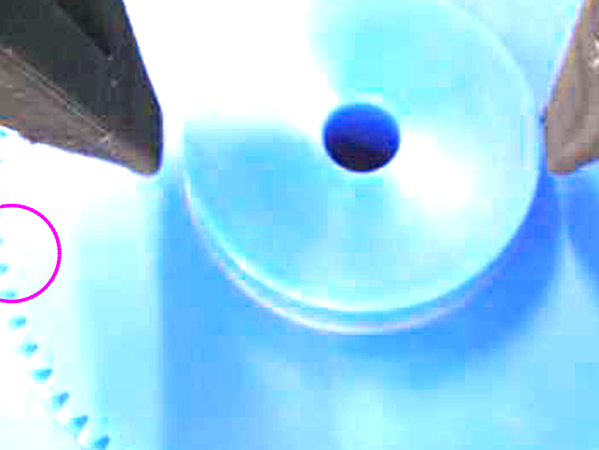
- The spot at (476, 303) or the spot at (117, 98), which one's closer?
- The spot at (117, 98).
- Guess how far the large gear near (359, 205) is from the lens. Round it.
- 19 cm.
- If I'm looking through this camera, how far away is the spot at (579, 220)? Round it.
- 20 cm.
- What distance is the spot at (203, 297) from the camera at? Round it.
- 19 cm.
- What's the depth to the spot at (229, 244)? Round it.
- 19 cm.
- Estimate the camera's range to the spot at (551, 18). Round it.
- 21 cm.
